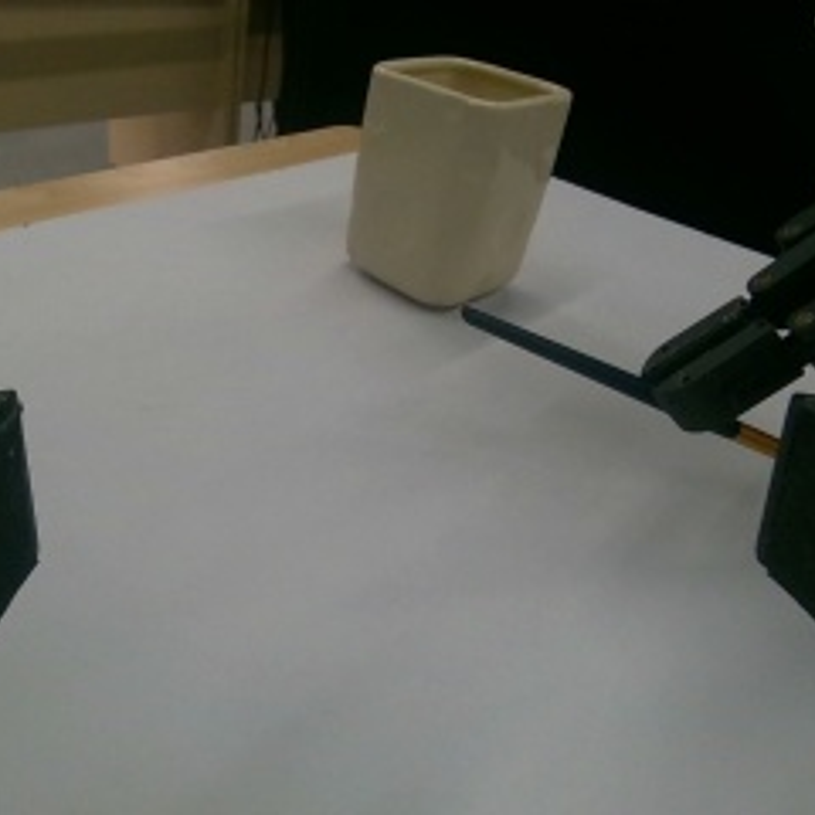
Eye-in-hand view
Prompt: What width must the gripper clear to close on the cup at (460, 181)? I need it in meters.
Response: The cup at (460, 181): about 0.097 meters.

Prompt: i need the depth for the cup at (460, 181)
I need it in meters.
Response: The camera is 0.347 meters from the cup at (460, 181).

